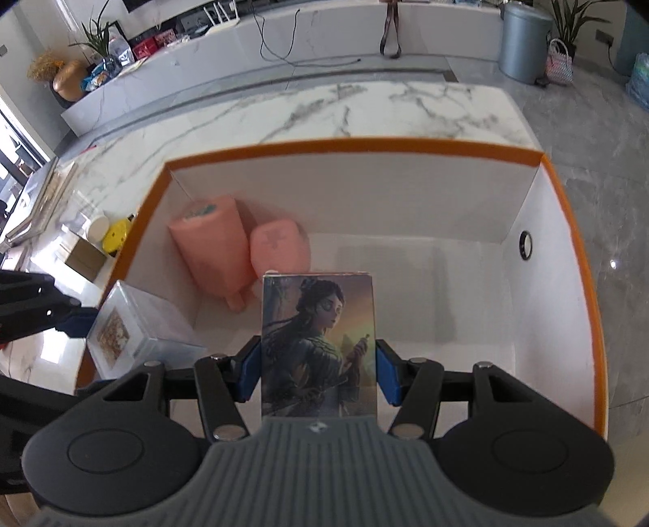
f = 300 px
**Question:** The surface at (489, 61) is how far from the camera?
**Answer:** The camera is 113.6 centimetres from the surface at (489, 61).

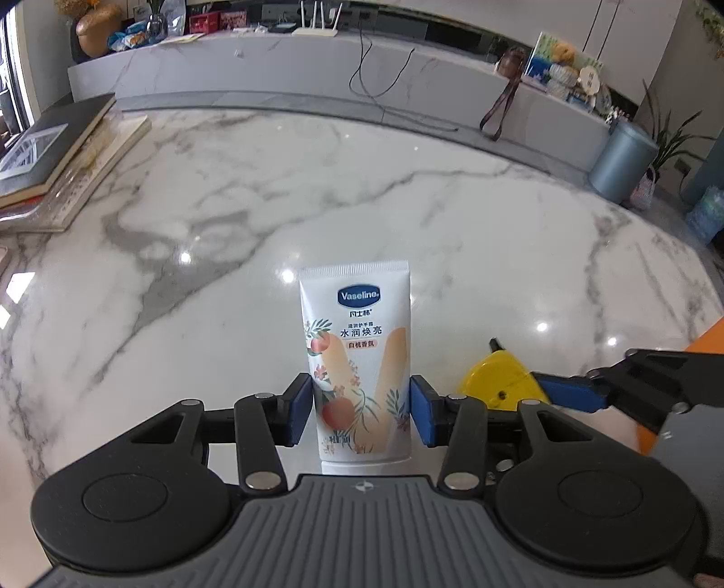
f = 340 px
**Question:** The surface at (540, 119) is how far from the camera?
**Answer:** The camera is 127.4 centimetres from the surface at (540, 119).

